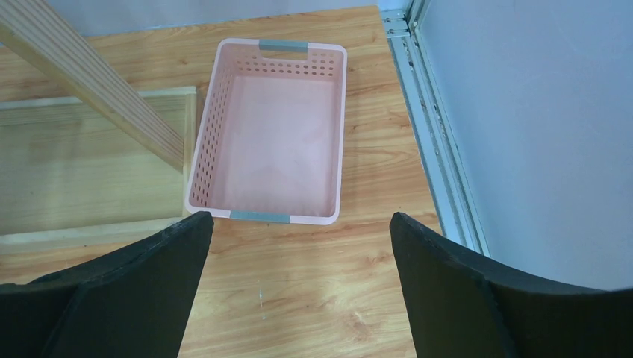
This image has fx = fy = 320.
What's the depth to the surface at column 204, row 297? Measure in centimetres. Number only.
46.8
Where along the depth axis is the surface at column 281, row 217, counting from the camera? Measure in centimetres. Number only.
42.5
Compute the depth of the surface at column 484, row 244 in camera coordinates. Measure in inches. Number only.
21.1
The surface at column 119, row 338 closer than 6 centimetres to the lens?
no
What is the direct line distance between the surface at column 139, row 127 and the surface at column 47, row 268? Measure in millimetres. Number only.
309
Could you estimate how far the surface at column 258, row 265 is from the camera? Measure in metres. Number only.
0.484
